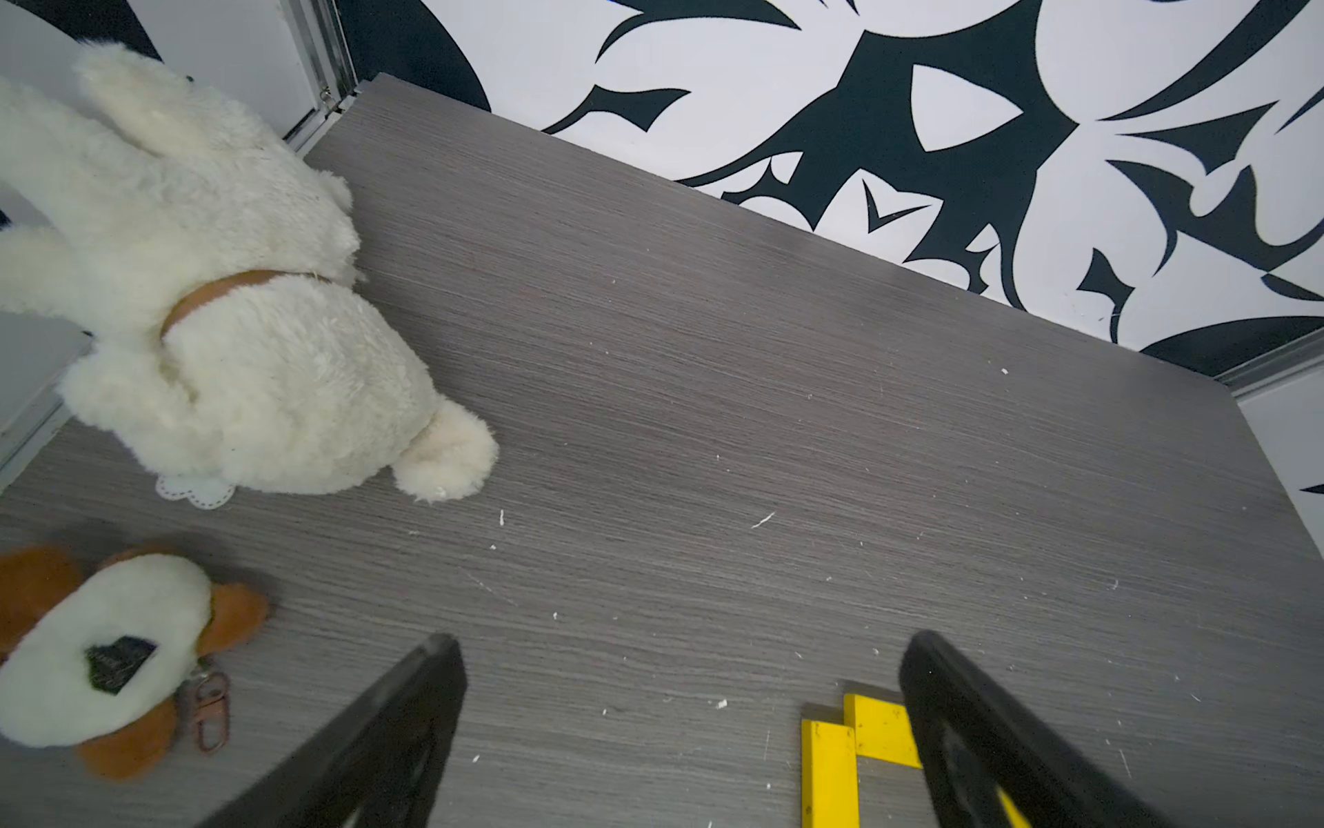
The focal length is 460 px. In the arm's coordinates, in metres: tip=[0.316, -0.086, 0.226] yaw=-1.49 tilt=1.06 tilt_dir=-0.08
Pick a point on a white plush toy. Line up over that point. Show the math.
White plush toy: pixel (255, 381)
Where the gripper would land: (567, 699)
Gap right in the image ≈ -0.163 m
Gap up in the image ≈ 0.111 m
Image right, in the arm's axes = (cos(yaw), sin(yaw)) = (cos(-1.49), sin(-1.49)) = (0.081, -0.997)
Image up, in the arm's axes = (-sin(yaw), cos(yaw)) = (0.997, 0.081)
Move = gap right * image right + gap up * image up = -0.163 * (0.081, -0.997) + 0.111 * (0.997, 0.081) = (0.097, 0.172) m
Goal = tip + move = (0.316, -0.086) + (0.097, 0.172) = (0.413, 0.086) m
Distance to move = sqrt(0.097^2 + 0.172^2) = 0.197 m
Lined up to begin with (within 0.02 m)? 0.197 >= 0.02, so no
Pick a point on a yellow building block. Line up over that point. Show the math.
Yellow building block: pixel (880, 722)
Where the gripper would land: (567, 699)
Gap right in the image ≈ 0.195 m
Gap up in the image ≈ -0.012 m
Image right, in the arm's axes = (cos(yaw), sin(yaw)) = (cos(-1.49), sin(-1.49)) = (0.081, -0.997)
Image up, in the arm's axes = (-sin(yaw), cos(yaw)) = (0.997, 0.081)
Move = gap right * image right + gap up * image up = 0.195 * (0.081, -0.997) + (-0.012) * (0.997, 0.081) = (0.004, -0.195) m
Goal = tip + move = (0.316, -0.086) + (0.004, -0.195) = (0.320, -0.281) m
Distance to move = sqrt(0.004^2 + (-0.195)^2) = 0.195 m
Lined up to begin with (within 0.02 m)? 0.195 >= 0.02, so no
